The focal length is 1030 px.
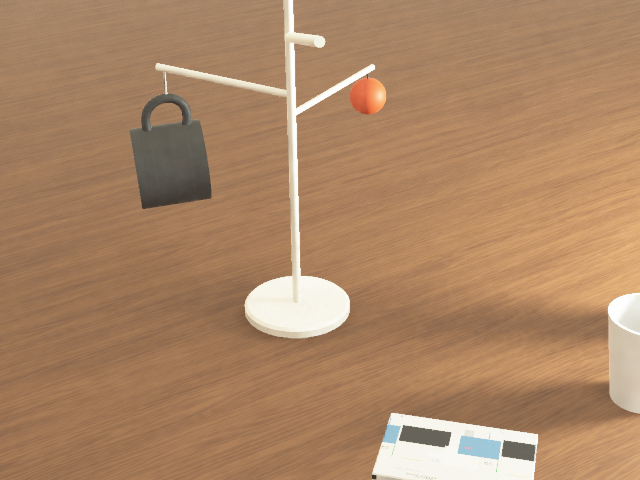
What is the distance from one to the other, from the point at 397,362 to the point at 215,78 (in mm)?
349

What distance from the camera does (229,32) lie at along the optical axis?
2131 mm

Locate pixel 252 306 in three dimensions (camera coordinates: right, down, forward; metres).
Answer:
(-0.075, 0.074, 1.153)

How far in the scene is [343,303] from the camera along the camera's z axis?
1156mm

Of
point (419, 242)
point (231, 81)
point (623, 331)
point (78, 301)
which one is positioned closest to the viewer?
point (623, 331)

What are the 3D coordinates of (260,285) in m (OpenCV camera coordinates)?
(-0.069, 0.053, 1.193)

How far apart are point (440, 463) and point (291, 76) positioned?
48.3 cm

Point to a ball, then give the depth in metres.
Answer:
(367, 96), 1.111 metres

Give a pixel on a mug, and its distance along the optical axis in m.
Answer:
[170, 157], 1.082 m

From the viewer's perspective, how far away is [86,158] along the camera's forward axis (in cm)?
156.4

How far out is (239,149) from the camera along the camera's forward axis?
158.5cm

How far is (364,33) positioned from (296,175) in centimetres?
108.4

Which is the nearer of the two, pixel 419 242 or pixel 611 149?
pixel 419 242

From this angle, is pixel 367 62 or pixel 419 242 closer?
pixel 419 242

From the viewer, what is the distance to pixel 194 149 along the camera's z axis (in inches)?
42.80

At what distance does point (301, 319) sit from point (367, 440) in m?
0.200

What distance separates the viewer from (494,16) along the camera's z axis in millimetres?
2194

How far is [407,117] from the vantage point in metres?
1.690

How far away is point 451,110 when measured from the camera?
5.625 ft
